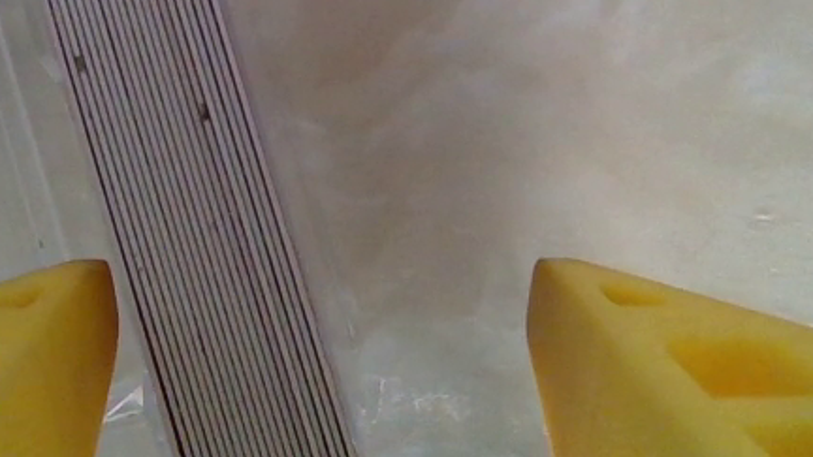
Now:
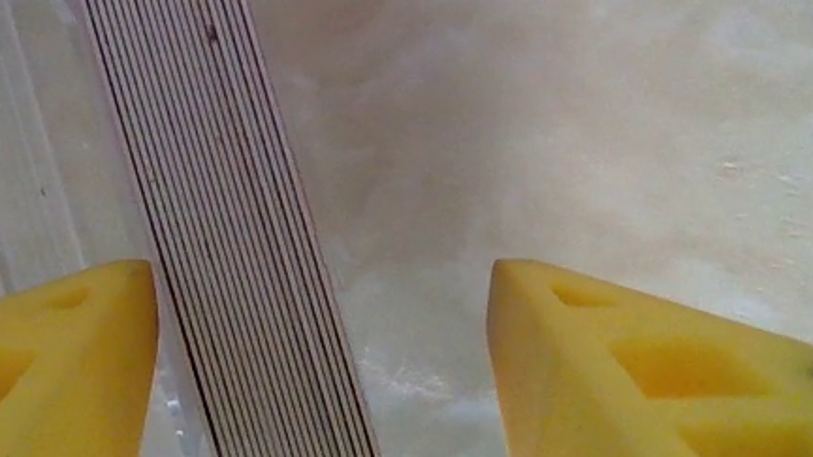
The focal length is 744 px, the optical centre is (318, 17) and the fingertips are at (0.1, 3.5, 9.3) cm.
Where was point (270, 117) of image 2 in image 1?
[259, 176]
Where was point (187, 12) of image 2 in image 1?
[174, 77]
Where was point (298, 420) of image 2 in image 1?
out of view
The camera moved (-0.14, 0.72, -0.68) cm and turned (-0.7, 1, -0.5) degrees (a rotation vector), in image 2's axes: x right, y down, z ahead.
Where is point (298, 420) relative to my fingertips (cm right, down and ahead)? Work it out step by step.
In image 1: out of view, so can't triangulate
Estimated depth ≈ 8.9 cm
Right of the camera = (x − centre x) × depth ÷ focal length = (298 − 318) × 8.9 ÷ 744 = -0.2 cm
Down from the camera = (y − centre y) × depth ÷ focal length = (420 − 17) × 8.9 ÷ 744 = 4.8 cm
Offset = (right, down, depth) − fingertips = (-0.2, 4.8, 8.9) − (0.1, 3.5, 9.3) = (-0.3, 1.3, -0.4) cm
Would closing now pinch that exact spot? maybe
